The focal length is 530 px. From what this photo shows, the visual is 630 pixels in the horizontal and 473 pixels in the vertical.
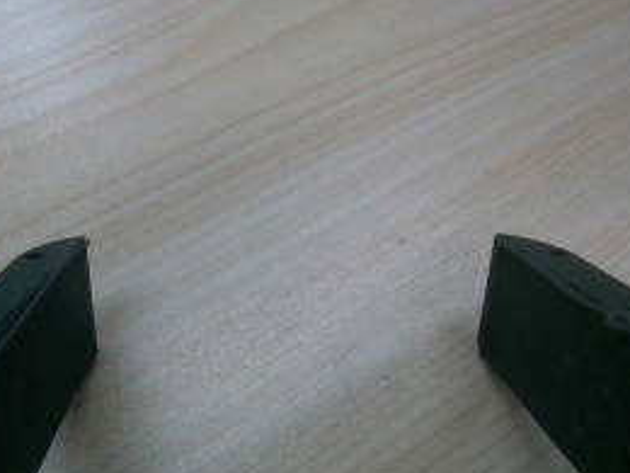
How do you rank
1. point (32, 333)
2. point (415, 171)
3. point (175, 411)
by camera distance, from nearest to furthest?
point (32, 333)
point (175, 411)
point (415, 171)

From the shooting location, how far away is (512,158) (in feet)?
0.452

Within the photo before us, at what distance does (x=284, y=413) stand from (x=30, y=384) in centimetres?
5.1

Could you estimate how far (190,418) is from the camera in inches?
3.92

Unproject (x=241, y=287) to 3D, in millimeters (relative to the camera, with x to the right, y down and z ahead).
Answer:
(-16, 11, 113)

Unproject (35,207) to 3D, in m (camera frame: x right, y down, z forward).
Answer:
(-0.065, -0.007, 0.115)

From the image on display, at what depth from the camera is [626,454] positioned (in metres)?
0.068

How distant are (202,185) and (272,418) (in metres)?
0.055

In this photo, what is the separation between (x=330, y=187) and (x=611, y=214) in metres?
0.067

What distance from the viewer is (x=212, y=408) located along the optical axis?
10.1 centimetres

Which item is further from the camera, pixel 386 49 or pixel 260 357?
pixel 386 49

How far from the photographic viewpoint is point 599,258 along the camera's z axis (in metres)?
0.128

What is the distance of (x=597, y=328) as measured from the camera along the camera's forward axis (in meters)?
0.070

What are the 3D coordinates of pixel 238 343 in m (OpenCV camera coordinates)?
(-0.016, 0.022, 0.107)

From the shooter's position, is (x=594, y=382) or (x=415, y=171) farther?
(x=415, y=171)

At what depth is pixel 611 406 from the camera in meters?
0.069

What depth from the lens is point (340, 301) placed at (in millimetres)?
114

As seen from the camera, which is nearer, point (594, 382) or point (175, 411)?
point (594, 382)

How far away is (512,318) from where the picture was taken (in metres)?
0.088

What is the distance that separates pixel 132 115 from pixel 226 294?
55 millimetres

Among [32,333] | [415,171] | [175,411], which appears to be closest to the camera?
[32,333]

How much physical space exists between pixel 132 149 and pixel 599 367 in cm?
10.5

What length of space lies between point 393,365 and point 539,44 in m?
0.105
